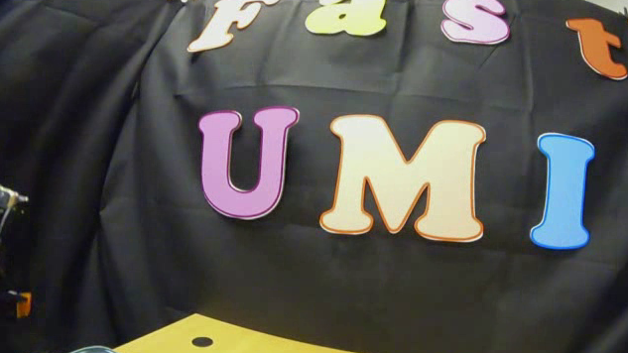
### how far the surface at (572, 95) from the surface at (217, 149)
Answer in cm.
about 100.8 centimeters

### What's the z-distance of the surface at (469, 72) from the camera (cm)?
about 75.5 centimeters

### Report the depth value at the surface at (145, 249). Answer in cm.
about 94.9 centimeters

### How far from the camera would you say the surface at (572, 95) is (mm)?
about 641 millimeters

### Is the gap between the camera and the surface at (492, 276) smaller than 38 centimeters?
no

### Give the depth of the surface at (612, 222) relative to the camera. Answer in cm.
about 54.0 centimeters

